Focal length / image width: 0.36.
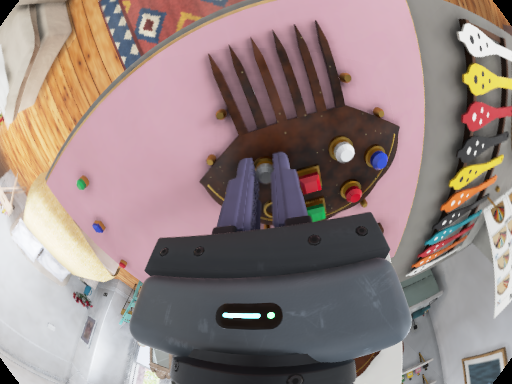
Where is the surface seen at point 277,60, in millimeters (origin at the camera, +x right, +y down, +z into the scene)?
(15, -93, 106)

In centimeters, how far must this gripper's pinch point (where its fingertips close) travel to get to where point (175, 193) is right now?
10.1

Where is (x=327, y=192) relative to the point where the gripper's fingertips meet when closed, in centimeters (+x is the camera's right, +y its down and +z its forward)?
(6.2, 1.9, 1.7)

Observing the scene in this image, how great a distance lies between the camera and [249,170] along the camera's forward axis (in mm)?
129

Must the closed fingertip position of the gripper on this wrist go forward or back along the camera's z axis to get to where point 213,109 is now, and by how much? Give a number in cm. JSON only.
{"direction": "back", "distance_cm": 2.1}

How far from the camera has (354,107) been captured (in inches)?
4.81

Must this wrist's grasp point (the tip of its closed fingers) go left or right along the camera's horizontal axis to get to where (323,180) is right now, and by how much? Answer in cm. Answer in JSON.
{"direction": "right", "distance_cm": 5.4}

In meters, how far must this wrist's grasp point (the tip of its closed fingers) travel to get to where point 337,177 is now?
0.068

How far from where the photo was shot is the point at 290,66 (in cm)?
10.5

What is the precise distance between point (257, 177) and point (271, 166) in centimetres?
1.4

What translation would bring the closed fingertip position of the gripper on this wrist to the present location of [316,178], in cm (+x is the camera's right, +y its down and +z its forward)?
(4.1, 0.7, -0.9)

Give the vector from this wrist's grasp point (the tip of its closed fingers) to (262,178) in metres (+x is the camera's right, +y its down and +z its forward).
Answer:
(-0.003, 0.008, -0.008)

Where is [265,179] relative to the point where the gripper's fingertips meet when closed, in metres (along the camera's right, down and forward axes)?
(0.000, 0.009, -0.007)

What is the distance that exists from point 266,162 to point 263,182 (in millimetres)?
16

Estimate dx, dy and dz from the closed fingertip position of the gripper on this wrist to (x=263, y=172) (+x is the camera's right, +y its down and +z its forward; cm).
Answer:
(-0.2, 0.3, -1.1)

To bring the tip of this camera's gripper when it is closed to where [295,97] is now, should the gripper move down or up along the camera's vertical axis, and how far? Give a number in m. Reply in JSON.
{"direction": "up", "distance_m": 0.050}

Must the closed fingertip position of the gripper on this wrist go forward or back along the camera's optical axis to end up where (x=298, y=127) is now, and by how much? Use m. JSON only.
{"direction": "back", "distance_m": 0.019}

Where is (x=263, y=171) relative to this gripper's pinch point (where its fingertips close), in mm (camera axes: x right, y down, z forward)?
(-2, 3, -11)

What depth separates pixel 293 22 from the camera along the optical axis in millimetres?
87
